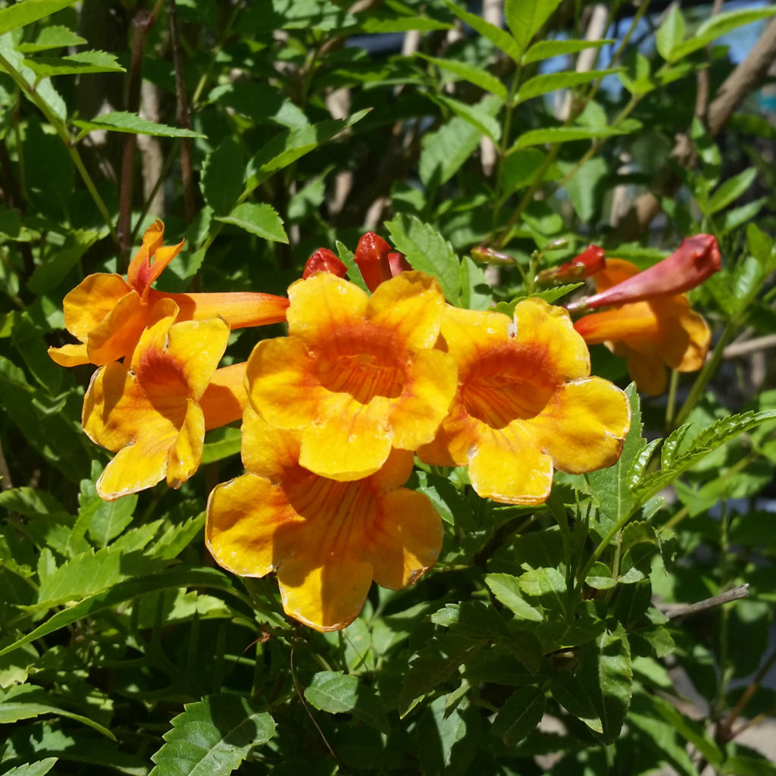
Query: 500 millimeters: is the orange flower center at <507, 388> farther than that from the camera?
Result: No
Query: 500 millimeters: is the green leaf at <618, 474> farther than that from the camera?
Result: No
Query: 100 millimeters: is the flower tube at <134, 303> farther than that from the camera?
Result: Yes
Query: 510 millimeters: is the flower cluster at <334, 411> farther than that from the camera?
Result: No
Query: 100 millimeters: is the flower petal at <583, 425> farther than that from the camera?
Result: Yes
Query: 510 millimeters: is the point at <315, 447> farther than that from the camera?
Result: No
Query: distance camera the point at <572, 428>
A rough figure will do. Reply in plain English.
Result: Relative to the camera, the point at <572, 428> sits at a depth of 245 millimeters.
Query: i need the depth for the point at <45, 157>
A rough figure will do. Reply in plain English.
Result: The photo places the point at <45, 157> at a depth of 350 millimeters.
